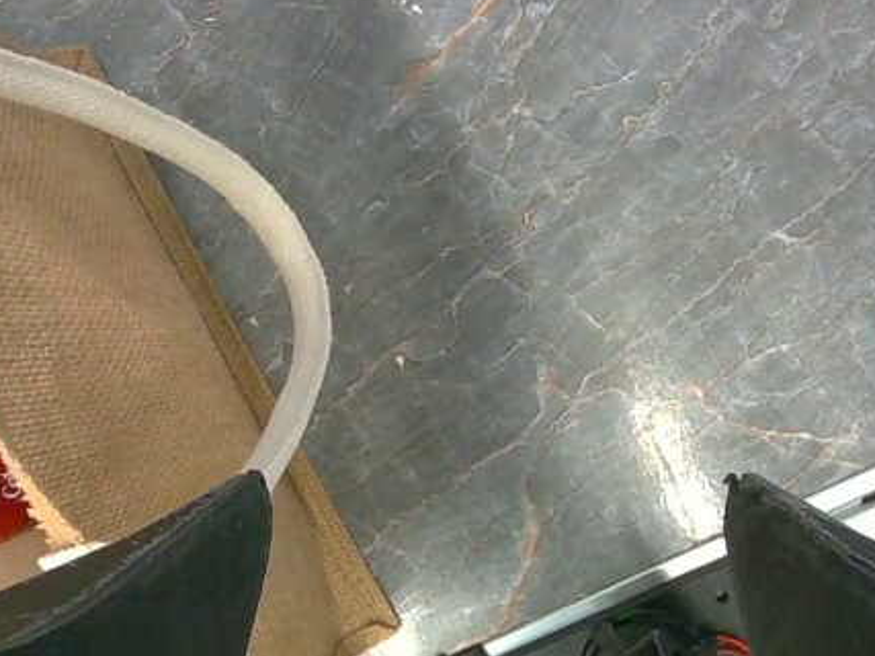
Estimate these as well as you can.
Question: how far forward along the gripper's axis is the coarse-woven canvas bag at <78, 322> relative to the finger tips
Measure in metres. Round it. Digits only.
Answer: 0.09

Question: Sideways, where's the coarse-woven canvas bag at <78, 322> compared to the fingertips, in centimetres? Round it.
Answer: 12 to the left

